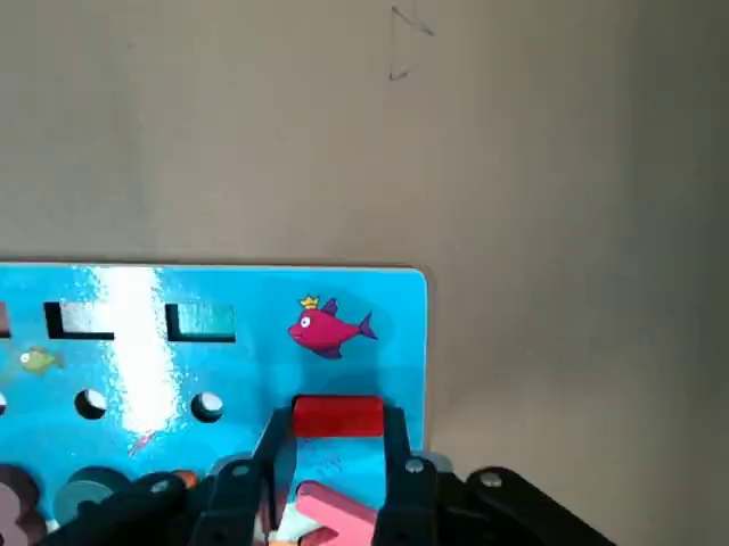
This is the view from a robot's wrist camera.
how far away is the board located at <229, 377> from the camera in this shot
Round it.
around 17 centimeters

